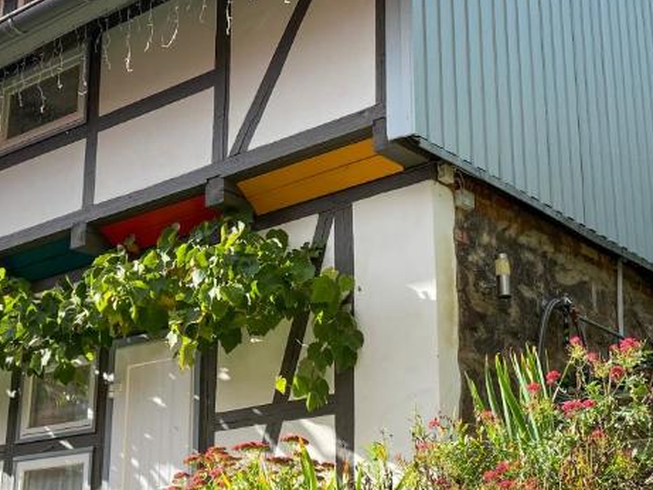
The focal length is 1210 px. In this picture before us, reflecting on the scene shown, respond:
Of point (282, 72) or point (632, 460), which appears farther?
point (282, 72)

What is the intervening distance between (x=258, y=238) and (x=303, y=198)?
0.61 m

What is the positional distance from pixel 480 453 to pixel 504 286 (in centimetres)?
163

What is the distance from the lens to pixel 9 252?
359 inches

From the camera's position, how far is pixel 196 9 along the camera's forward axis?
8.46 metres

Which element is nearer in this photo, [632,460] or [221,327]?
[632,460]

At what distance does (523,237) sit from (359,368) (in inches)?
64.9

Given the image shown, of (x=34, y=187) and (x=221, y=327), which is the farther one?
(x=34, y=187)

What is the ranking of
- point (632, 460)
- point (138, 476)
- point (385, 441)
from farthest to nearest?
point (138, 476) > point (385, 441) > point (632, 460)

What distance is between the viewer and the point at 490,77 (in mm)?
8069

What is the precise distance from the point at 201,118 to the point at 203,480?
8.12 ft

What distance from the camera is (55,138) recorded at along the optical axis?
9029 millimetres

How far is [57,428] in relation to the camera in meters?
8.92

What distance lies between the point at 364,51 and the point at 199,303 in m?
1.83

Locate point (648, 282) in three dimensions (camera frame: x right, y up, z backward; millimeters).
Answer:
(2596, -300, -10012)

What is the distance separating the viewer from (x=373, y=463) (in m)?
6.90

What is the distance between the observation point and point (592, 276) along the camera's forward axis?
357 inches

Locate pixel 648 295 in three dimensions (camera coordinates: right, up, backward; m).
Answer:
(2.59, -0.40, -9.97)

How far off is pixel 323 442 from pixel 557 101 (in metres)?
3.25

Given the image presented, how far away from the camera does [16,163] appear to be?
9268mm

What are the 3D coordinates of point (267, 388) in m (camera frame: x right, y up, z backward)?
(-0.38, -0.91, -7.68)

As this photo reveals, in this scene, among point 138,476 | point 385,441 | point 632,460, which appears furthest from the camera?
point 138,476

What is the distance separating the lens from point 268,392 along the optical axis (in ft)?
25.2
